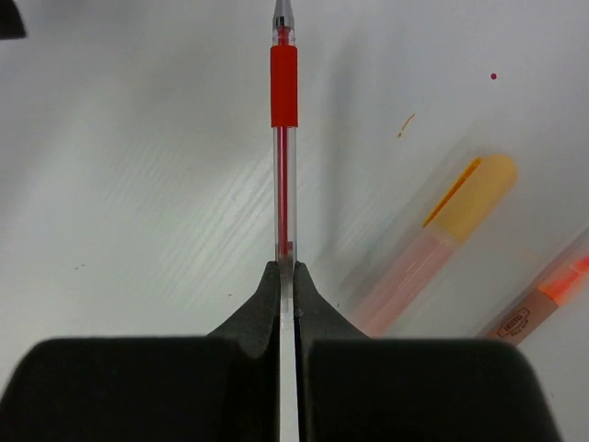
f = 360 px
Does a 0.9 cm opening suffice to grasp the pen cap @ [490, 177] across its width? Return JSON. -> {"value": false}
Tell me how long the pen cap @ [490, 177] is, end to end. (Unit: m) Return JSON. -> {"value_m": 0.041}
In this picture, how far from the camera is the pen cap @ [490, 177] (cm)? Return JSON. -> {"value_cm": 15.4}
